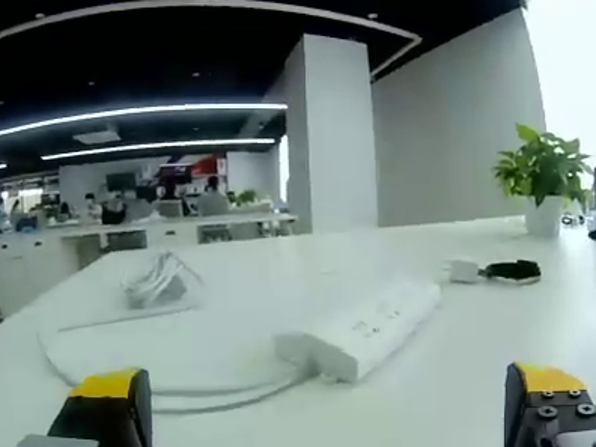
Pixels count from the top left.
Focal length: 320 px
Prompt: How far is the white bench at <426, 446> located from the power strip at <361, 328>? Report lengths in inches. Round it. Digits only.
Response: 5

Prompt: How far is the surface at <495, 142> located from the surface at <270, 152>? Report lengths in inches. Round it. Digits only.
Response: 147

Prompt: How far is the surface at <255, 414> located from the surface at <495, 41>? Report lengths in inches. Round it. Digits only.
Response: 125

